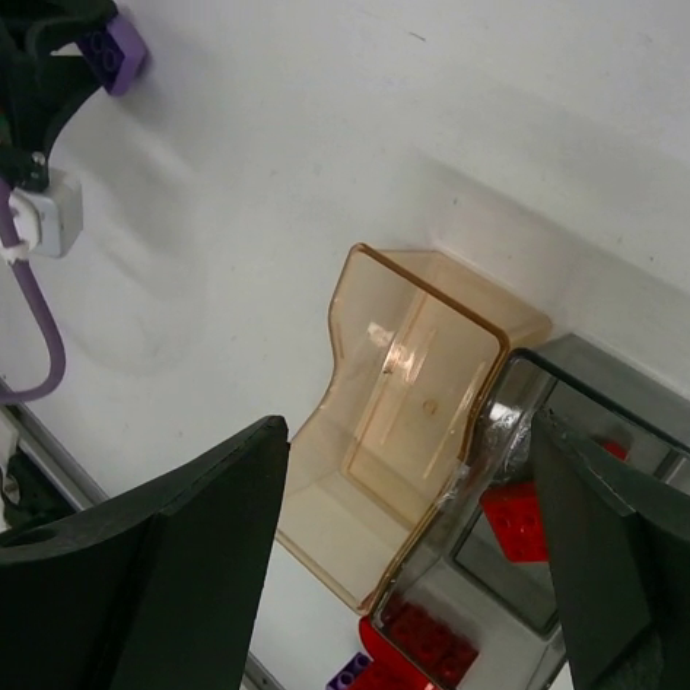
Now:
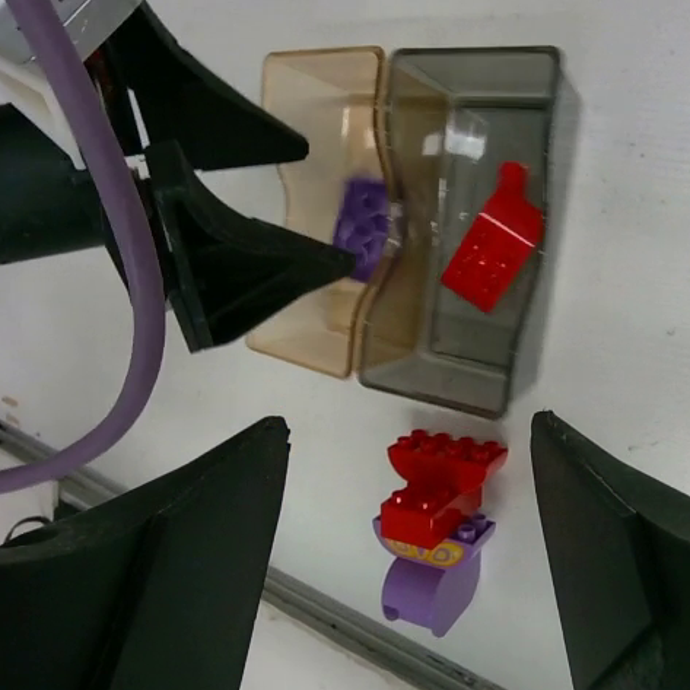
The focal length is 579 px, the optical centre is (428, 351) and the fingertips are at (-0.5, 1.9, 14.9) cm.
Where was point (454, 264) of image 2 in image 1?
[499, 504]
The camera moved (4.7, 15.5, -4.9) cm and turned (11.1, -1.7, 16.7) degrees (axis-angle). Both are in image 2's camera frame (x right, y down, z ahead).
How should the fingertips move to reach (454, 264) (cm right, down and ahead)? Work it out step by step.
In image 1: (499, 504)
Lens distortion: small
With the camera's turn undone = (499, 504) rotated by (-11.1, 1.7, -16.7) degrees = (583, 599)
Parallax in y = 599 - 264 = 335 px
Pixels from centre = 599 - 351 = 248 px
Depth = (focal length × move down - pixels from centre × move ahead) / parallax = (579 × 15.5 - 248 × (-4.9)) / 335 = (8974.5 - (-1215.2)) / 335 = 10189.7 / 335 = 30.4 cm
Right of the camera = (x - centre x) × depth / focal length = (454 - 428) × 30.4 / 579 = 1.4 cm
Down from the camera = (y - centre y) × depth / focal length = (264 - 351) × 30.4 / 579 = -4.6 cm
Offset = (right, down, depth) - fingertips = (1.4, -4.6, 30.4) - (-0.5, 1.9, 14.9) = (1.9, -6.5, 15.5) cm
Between the fingers? no
